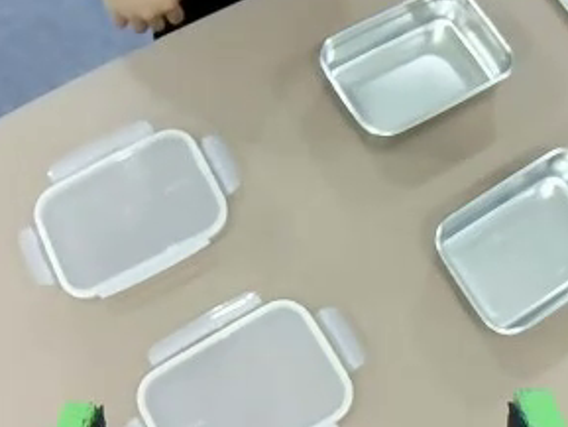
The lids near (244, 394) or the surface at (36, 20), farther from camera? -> the surface at (36, 20)
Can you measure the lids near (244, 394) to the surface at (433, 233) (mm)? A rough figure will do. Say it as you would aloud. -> two hundred forty-five millimetres
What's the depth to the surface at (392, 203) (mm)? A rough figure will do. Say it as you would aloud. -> seven hundred sixteen millimetres
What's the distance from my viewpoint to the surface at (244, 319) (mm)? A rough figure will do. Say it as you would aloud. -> six hundred eighty-two millimetres
